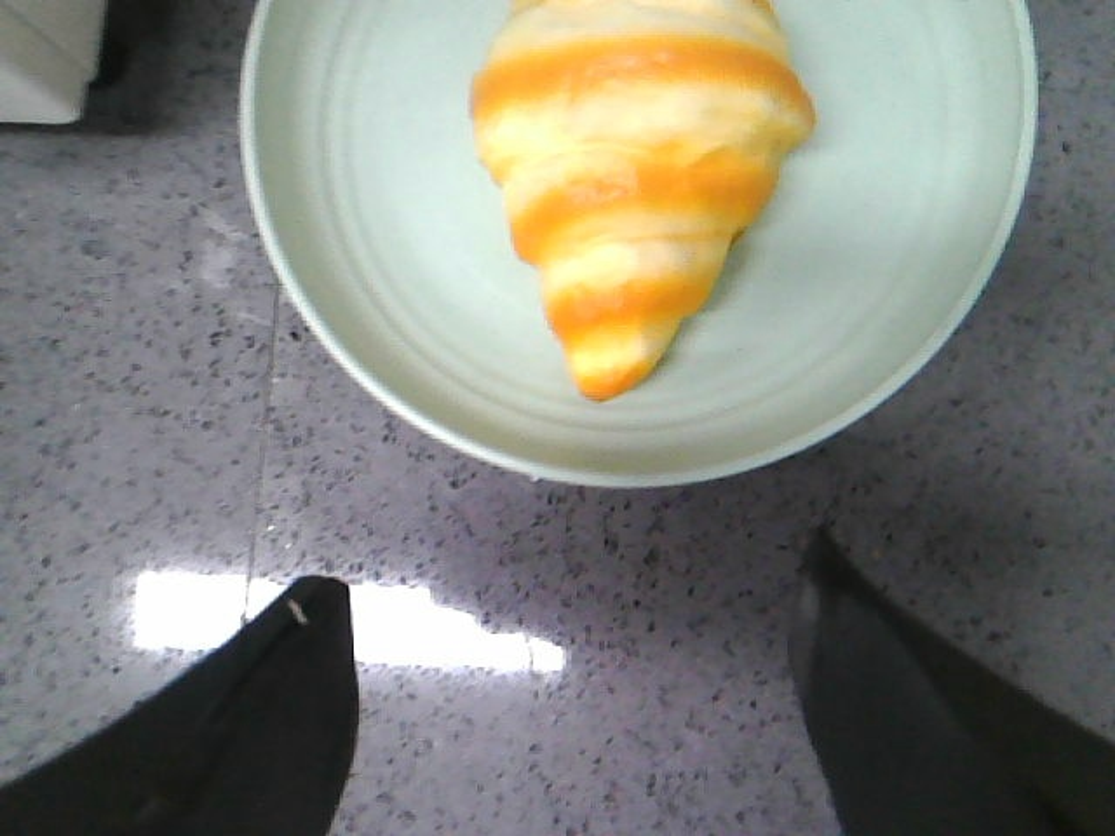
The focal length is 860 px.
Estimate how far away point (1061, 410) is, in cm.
22.8
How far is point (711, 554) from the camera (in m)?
0.230
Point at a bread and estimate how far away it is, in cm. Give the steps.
Location: (636, 122)
Opposite edges: (509, 220), (809, 97)
Apparent size = √((809 − 509)² + (220 − 97)²) = 324 px
True size ≈ 7.7 cm
Distance from the camera = focal length × true size / apparent size = 860 × 7.7 / 324 = 20.4 cm
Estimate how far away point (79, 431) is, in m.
0.243
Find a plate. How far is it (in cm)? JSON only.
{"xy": [873, 251], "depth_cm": 22.6}
